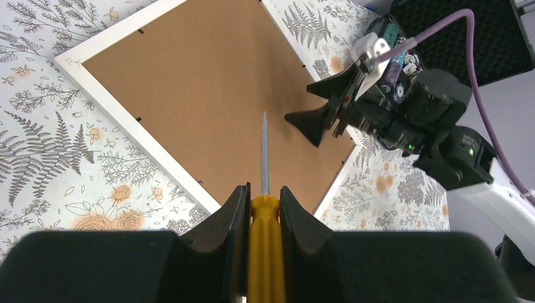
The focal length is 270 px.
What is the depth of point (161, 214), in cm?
37.4
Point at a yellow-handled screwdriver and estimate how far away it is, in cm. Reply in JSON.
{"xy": [266, 286], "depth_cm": 8.9}
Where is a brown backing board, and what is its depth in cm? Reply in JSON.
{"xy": [195, 75], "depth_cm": 40.7}
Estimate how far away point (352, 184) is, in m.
0.618
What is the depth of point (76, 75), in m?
0.324
